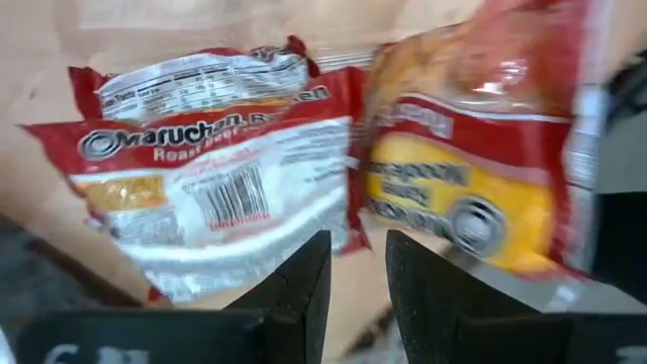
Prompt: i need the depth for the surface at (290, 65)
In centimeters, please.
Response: approximately 19.7 cm

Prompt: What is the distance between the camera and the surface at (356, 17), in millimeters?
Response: approximately 202 mm

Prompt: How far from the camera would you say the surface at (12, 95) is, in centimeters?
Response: approximately 19.1 cm

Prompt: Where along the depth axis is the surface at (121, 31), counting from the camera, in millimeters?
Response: approximately 190 mm

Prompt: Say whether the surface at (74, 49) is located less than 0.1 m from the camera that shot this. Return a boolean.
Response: false

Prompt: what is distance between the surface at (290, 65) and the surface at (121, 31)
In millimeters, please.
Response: approximately 100 mm

